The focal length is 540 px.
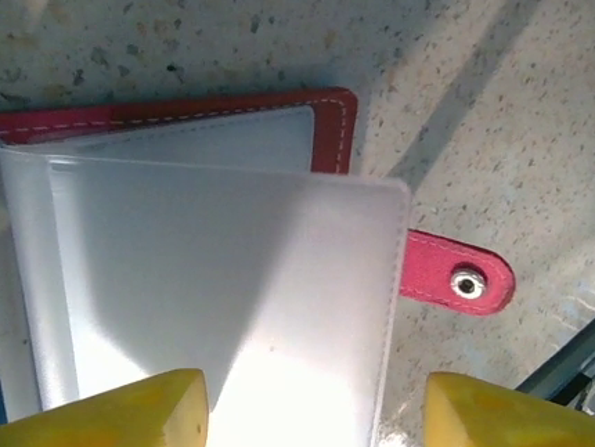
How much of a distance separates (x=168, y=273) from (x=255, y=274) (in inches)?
0.60

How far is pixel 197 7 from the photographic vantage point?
3.87 inches

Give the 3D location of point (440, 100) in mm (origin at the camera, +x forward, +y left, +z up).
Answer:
(161, -43, 37)

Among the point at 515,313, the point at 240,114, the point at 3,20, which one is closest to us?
the point at 3,20

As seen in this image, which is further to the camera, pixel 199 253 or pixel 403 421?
pixel 403 421

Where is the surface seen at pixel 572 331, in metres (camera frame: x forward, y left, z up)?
(0.367, -0.188, -0.074)

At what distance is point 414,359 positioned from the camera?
216mm

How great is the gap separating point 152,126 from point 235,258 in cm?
3.0

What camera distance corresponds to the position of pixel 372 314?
0.272 feet

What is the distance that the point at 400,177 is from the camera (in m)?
0.162

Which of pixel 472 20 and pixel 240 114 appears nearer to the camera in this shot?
pixel 240 114

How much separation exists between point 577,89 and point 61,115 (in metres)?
0.213

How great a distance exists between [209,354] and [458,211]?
12.6 centimetres

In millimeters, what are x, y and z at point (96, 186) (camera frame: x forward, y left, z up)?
(85, 32, 6)

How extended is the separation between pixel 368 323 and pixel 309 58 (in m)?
0.065

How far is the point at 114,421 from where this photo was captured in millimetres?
73

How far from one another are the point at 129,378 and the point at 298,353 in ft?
0.112

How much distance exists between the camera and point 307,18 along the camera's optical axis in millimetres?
116

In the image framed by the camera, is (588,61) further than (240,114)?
Yes

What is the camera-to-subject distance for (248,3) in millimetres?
105

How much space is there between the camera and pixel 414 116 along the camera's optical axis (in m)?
0.156

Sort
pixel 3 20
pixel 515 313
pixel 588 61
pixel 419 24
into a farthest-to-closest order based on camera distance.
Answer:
1. pixel 515 313
2. pixel 588 61
3. pixel 419 24
4. pixel 3 20

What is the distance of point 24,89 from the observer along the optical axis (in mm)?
85
